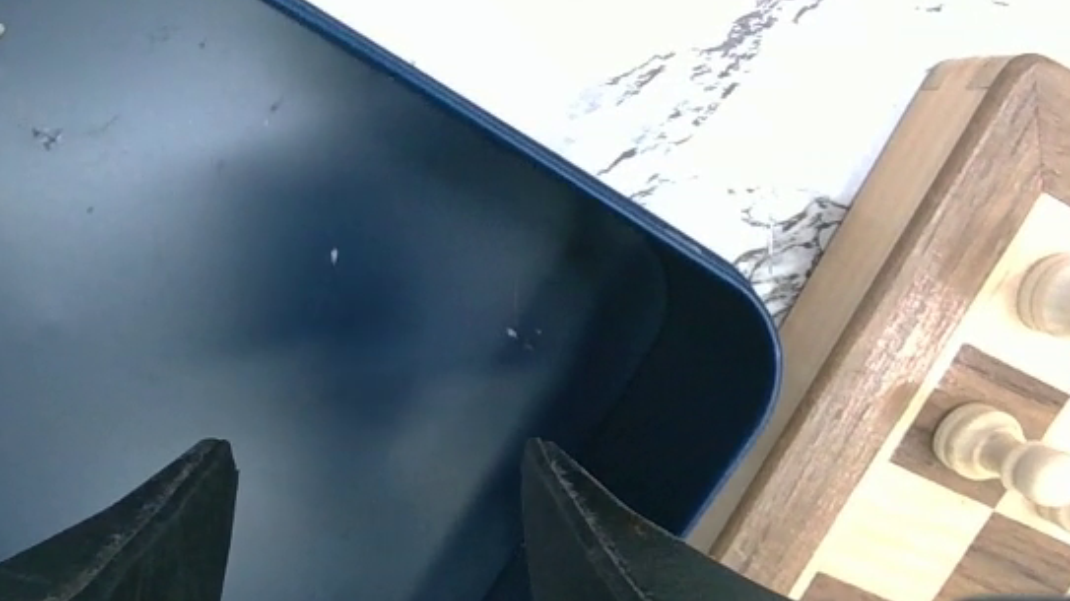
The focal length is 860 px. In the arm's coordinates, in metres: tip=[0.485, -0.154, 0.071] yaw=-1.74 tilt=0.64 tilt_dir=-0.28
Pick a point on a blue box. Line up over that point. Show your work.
Blue box: at (36, 213)
Where the gripper would land: (366, 383)
Error right in the picture ≈ -0.069 m
Error up in the picture ≈ 0.040 m
Picture right, in the arm's axes = (cos(yaw), sin(yaw)) = (cos(-1.74), sin(-1.74)) = (-0.168, -0.986)
Picture up, in the arm's axes = (-sin(yaw), cos(yaw)) = (0.986, -0.168)
Move = error right × picture right + error up × picture up = -0.069 × (-0.168, -0.986) + 0.040 × (0.986, -0.168) = (0.051, 0.061) m
Goal = tip + move = (0.485, -0.154) + (0.051, 0.061) = (0.536, -0.093) m
Distance to move = √(0.051² + 0.061²) = 0.080 m
Lined up already (within 0.02 m)? 0.080 ≥ 0.02, so no
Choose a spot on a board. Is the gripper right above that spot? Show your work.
Board: at (1027, 168)
Where the gripper would land: (366, 383)
Error right in the picture ≈ 0.132 m
Error up in the picture ≈ 0.049 m
Picture right, in the arm's axes = (cos(yaw), sin(yaw)) = (cos(-1.74), sin(-1.74)) = (-0.168, -0.986)
Picture up, in the arm's axes = (-sin(yaw), cos(yaw)) = (0.986, -0.168)
Move = error right × picture right + error up × picture up = 0.132 × (-0.168, -0.986) + 0.049 × (0.986, -0.168) = (0.026, -0.138) m
Goal = tip + move = (0.485, -0.154) + (0.026, -0.138) = (0.511, -0.292) m
Distance to move = √(0.026² + (-0.138)²) = 0.140 m
Lined up (within 0.02 m)? 0.140 ≥ 0.02, so no
